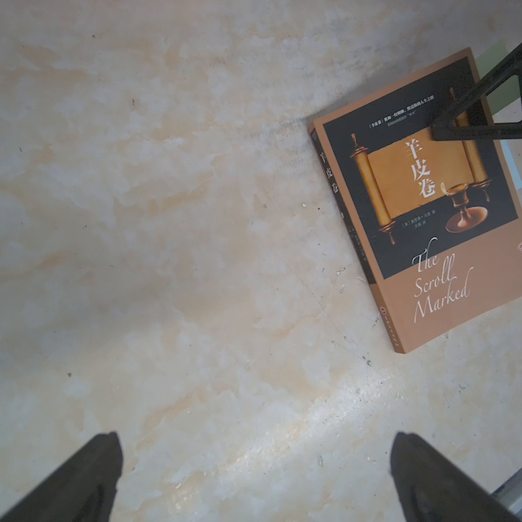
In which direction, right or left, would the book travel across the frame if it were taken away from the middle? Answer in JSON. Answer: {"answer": "right"}
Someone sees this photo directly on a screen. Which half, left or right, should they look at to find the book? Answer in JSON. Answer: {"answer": "right"}
